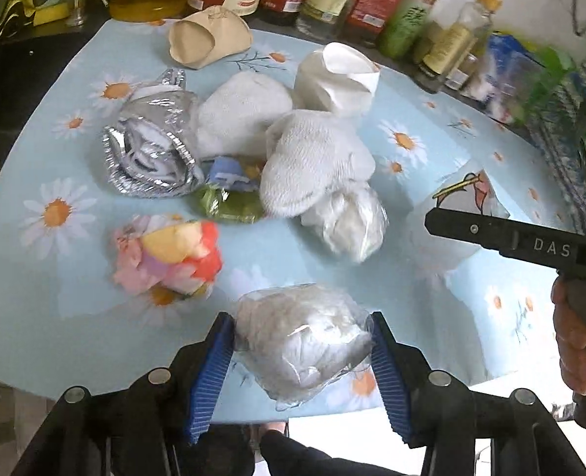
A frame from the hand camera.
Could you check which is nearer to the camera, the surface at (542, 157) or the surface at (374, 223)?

the surface at (374, 223)

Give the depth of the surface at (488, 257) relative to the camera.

27.8cm

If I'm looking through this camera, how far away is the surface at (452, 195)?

18.0cm

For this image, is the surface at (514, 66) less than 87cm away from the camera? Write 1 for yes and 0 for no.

1

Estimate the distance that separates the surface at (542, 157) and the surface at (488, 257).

47.2cm

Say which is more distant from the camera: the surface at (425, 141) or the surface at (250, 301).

the surface at (425, 141)

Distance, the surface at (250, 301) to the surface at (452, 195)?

14.8cm

